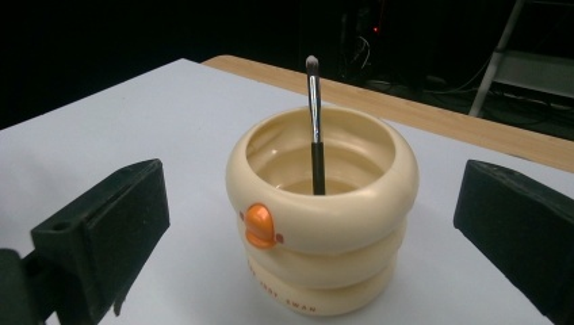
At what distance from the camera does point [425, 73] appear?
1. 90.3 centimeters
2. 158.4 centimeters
2. 158.4 centimeters
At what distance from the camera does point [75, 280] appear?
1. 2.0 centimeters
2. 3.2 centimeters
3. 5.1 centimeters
3. 5.1 centimeters
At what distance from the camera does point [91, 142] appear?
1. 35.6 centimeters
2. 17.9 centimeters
1. 35.6 centimeters
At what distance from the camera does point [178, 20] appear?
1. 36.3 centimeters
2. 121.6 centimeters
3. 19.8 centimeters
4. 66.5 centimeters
2. 121.6 centimeters
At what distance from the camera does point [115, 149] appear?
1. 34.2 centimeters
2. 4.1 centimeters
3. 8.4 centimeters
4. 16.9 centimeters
1. 34.2 centimeters
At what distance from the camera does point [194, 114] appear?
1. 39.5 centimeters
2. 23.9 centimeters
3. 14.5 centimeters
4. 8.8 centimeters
1. 39.5 centimeters
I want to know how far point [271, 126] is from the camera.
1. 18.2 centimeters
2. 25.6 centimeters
1. 18.2 centimeters
